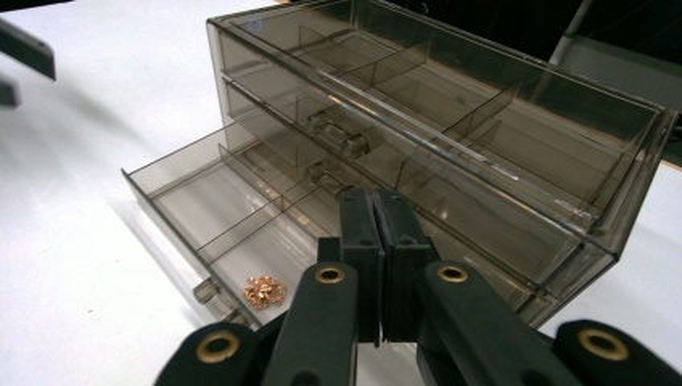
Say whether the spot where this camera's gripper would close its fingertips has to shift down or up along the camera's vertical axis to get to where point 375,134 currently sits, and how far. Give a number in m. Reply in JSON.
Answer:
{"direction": "up", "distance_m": 0.033}

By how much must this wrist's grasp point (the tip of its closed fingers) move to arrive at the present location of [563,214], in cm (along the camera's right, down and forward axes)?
(6.7, 0.1, 0.6)

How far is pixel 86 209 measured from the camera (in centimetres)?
23.2

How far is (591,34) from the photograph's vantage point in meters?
1.392

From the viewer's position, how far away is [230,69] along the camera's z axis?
0.728 feet

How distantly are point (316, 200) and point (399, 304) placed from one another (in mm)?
184

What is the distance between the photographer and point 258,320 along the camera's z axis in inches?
7.26

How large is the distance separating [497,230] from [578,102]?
0.125 meters

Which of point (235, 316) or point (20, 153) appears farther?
point (20, 153)

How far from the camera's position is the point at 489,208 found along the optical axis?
0.440 ft

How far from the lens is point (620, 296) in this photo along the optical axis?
0.721 ft

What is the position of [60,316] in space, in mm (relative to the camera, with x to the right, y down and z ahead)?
(-147, 65, 183)

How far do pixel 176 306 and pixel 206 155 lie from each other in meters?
0.124

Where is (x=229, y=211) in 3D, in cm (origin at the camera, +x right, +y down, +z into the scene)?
(-7.7, 1.3, 24.1)

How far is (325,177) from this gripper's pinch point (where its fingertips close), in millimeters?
88

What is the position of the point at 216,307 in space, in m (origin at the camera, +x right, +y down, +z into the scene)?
(-0.069, 0.064, 0.192)

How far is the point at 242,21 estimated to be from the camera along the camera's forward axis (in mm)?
217

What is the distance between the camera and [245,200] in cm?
25.0

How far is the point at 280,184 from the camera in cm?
26.0

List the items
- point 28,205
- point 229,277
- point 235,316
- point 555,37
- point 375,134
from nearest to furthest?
point 375,134, point 235,316, point 229,277, point 28,205, point 555,37

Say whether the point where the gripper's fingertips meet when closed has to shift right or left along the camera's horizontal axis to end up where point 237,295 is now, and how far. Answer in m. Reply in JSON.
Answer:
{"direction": "left", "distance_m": 0.068}

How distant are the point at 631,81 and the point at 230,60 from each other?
5.332ft

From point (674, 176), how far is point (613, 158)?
18.4cm

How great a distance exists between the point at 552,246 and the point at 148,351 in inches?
7.42

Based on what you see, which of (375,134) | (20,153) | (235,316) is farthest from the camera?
(20,153)

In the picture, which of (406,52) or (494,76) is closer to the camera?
(494,76)

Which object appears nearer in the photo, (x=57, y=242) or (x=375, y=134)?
(x=375, y=134)
